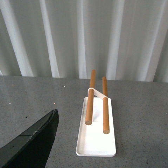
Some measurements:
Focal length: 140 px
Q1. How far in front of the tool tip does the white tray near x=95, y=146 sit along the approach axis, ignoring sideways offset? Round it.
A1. 17 centimeters

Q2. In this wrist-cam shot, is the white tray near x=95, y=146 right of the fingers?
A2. no

